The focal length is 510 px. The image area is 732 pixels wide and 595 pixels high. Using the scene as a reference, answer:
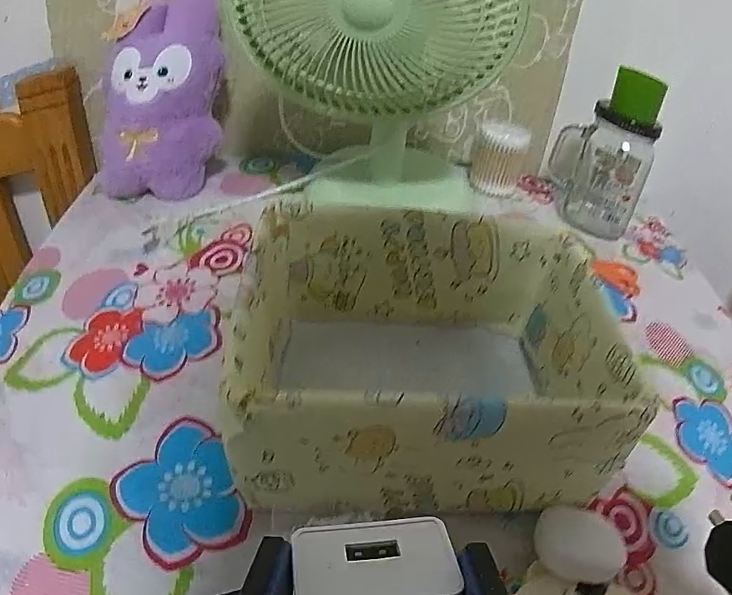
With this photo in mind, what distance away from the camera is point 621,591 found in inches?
8.58

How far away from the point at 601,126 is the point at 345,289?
32.6 centimetres

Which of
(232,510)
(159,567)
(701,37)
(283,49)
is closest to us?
(159,567)

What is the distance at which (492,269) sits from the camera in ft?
1.089

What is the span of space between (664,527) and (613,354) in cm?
12.5

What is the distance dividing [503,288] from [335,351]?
0.120m

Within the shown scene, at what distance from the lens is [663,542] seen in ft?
0.818

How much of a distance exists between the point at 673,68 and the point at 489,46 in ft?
1.214

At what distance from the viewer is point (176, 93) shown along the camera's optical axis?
45.8cm

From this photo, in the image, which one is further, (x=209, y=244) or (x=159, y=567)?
(x=209, y=244)

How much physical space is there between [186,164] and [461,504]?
0.421 m

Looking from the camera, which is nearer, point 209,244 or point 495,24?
point 495,24

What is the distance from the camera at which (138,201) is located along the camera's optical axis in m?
0.512

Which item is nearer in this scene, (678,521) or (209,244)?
(678,521)

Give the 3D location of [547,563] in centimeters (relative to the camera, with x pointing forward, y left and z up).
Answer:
(22.4, -9.4, -13.2)

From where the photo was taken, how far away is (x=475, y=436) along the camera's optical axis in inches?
7.98

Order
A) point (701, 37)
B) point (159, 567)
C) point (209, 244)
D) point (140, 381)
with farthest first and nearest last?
point (701, 37)
point (209, 244)
point (140, 381)
point (159, 567)

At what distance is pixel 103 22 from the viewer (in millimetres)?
474

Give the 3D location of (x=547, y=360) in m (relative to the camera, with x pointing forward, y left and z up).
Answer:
(0.315, -0.117, -0.037)

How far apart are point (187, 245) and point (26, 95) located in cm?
30.6

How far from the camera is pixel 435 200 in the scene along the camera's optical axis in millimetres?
498

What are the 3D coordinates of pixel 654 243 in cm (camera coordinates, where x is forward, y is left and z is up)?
(53.6, -33.4, 8.0)

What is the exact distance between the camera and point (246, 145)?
0.594 metres
